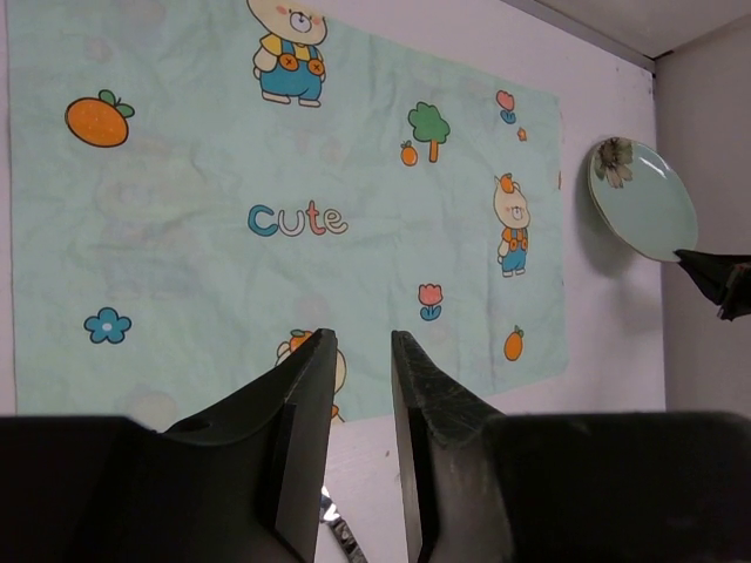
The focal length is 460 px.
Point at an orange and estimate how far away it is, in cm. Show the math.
Location: (514, 343)
Edges: (513, 331), (513, 360)
Apparent size = 360 - 331 = 29 px
Physical size ≈ 3.4 cm
Distance = focal length × physical size / apparent size = 460 × 3.4 / 29 = 53.9 cm
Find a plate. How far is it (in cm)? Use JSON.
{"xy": [640, 196], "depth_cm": 68.8}
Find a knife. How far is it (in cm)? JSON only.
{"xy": [330, 516], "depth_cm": 39.4}
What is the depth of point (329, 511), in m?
0.393
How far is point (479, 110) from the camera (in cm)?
50.7
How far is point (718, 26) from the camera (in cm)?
70.3
